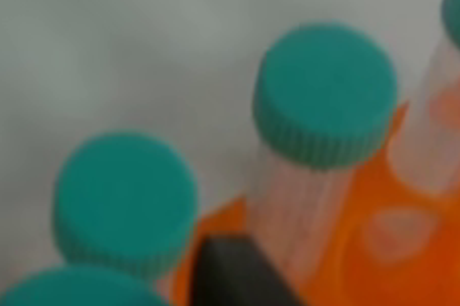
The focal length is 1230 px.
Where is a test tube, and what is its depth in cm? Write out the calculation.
Location: (127, 190)
Edge pixels: (57, 180), (191, 228)
Size in the image = √((191 − 57)² + (228 − 180)²) = 142 px
Physical size ≈ 2.0 cm
Depth = focal length × physical size / size in the image = 1230 × 2.0 / 142 = 17.3 cm
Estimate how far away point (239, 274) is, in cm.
10.9
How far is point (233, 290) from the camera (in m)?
0.106
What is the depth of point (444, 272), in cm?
25.5
